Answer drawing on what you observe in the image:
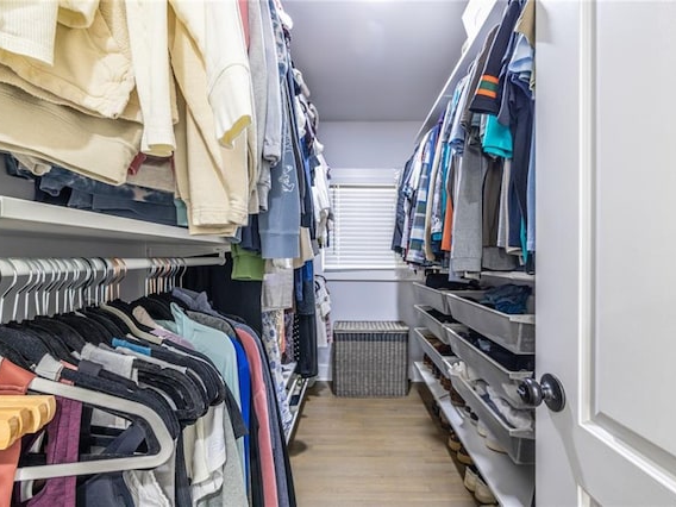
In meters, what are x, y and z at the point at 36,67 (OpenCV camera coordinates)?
(-0.40, -0.25, 0.49)

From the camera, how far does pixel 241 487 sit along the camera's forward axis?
0.77 metres

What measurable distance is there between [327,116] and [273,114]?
7.96ft

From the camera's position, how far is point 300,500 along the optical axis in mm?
1622

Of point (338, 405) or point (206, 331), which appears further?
point (338, 405)

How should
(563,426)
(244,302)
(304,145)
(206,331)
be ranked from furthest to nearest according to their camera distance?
(304,145), (244,302), (206,331), (563,426)

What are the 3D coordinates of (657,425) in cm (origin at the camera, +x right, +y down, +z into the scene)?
(42, 22, 46)

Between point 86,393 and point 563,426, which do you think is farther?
point 563,426

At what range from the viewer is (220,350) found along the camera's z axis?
894mm

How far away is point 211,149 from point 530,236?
0.73 m

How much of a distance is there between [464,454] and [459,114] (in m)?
1.60

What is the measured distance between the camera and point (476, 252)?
1.14 metres

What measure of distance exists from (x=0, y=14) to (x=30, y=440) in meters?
0.56

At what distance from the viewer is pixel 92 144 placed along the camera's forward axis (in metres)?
0.55

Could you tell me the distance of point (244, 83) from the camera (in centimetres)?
55

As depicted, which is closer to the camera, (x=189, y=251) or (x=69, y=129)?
(x=69, y=129)

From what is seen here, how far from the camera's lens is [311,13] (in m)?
1.81

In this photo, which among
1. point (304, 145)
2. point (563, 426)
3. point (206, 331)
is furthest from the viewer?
point (304, 145)

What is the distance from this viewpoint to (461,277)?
1.38 m

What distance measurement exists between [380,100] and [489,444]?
2396 millimetres

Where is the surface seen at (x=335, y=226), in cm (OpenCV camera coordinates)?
(-2, -24, 320)

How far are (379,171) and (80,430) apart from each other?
9.53 ft

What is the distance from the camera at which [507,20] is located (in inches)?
39.6
